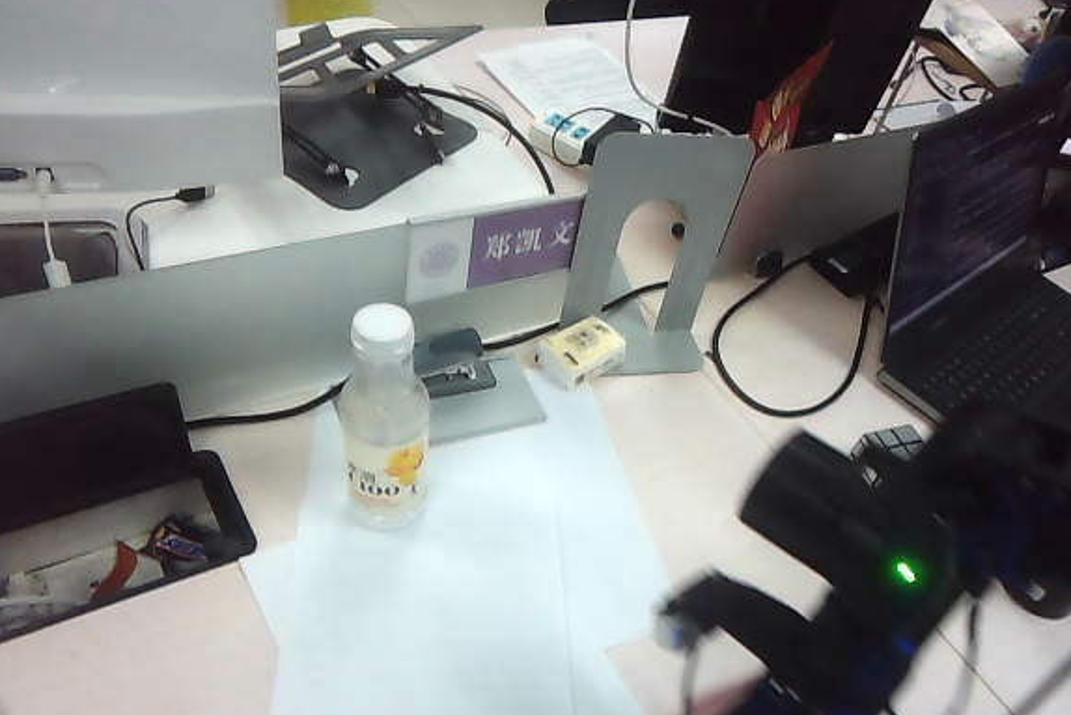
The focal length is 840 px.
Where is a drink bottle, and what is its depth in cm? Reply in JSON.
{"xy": [385, 419], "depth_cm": 60.9}
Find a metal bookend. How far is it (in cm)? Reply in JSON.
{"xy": [657, 223], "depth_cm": 106.9}
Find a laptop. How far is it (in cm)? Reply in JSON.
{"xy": [993, 269], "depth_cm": 105.6}
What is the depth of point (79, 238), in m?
0.734
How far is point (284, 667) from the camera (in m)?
0.609
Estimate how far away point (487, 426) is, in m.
0.791
